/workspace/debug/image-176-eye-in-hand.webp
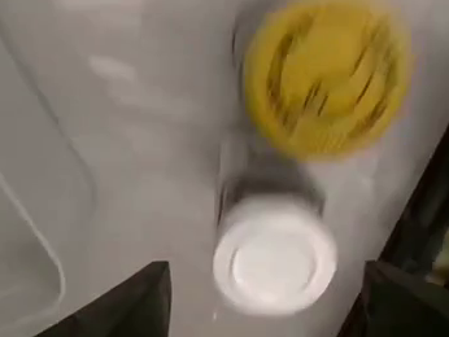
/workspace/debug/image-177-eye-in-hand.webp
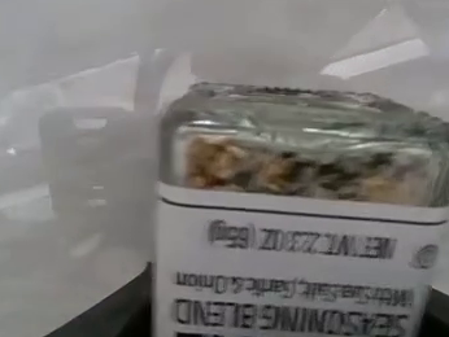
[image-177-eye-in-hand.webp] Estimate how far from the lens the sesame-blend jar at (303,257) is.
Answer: Around 6.7 cm.
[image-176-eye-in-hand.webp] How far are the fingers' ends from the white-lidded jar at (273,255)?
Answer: Around 4.0 cm to the white-lidded jar at (273,255).
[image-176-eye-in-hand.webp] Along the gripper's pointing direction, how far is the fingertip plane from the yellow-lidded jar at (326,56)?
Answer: 3.2 cm.
